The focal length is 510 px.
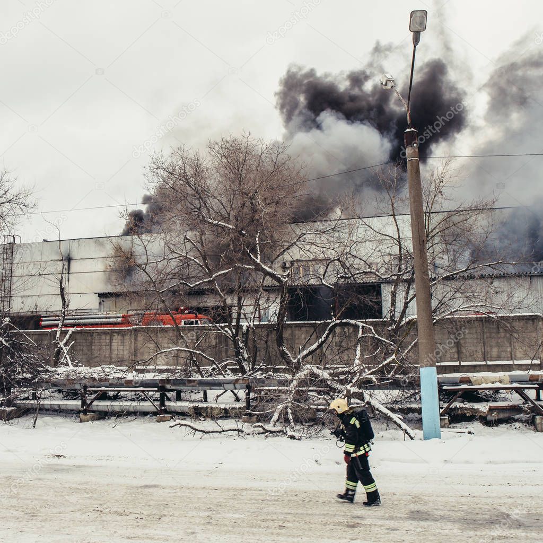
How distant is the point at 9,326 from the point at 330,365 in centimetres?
901

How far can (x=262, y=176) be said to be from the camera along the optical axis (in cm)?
1327

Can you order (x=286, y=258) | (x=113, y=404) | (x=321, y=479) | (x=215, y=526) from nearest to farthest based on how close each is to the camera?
(x=215, y=526) → (x=321, y=479) → (x=113, y=404) → (x=286, y=258)

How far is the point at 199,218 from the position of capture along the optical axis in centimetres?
1324

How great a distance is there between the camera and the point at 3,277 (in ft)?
105

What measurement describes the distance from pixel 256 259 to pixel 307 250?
171 cm

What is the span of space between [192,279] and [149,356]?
14.2 feet

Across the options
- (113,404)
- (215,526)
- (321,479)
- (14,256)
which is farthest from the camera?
(14,256)

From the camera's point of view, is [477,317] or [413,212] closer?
[413,212]

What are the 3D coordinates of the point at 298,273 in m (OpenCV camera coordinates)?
(0.73, 0.05, 13.75)

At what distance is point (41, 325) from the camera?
26.3 meters

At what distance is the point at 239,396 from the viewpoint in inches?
547

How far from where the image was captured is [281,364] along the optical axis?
1436 centimetres

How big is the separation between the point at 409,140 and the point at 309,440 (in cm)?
611

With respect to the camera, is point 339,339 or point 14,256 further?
point 14,256

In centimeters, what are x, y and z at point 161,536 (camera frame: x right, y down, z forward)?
(-106, 256, 495)

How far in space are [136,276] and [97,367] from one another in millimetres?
3356

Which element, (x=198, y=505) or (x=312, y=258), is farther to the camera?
(x=312, y=258)

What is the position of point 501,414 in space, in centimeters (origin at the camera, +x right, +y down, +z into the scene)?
(473, 295, 1051)

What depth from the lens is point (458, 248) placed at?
43.8 ft

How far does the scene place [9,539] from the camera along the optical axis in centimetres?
483

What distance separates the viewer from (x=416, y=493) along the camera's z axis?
21.0ft

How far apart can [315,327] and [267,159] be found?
4.87 meters
